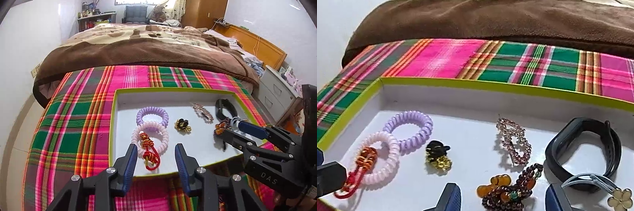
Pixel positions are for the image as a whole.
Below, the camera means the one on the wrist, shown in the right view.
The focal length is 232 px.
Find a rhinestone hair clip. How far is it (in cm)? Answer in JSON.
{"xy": [514, 143], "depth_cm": 19.5}
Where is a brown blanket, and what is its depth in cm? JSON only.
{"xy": [560, 15], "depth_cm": 58.3}
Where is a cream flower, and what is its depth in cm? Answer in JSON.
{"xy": [618, 199], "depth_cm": 12.8}
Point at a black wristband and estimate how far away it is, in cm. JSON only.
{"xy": [582, 154], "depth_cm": 18.2}
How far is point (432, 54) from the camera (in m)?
0.331
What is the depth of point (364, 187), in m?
0.172
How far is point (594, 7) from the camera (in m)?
0.636
